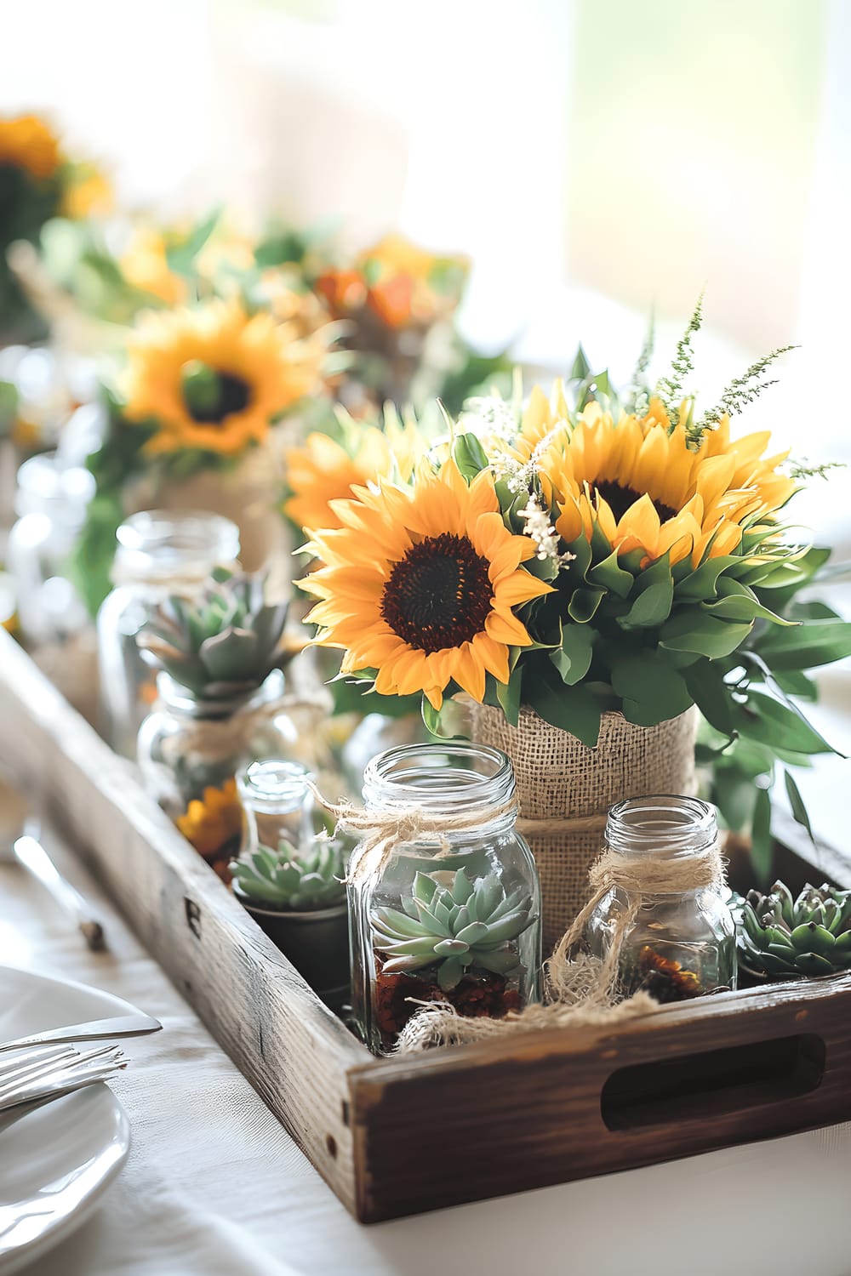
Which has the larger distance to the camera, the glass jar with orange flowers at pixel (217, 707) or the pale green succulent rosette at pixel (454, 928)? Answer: The farther one is the glass jar with orange flowers.
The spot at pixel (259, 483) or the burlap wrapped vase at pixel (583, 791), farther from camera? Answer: The spot at pixel (259, 483) is deeper.
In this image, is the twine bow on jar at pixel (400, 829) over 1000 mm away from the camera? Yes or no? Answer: No
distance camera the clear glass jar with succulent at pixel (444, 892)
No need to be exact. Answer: Its depth is about 841 mm.
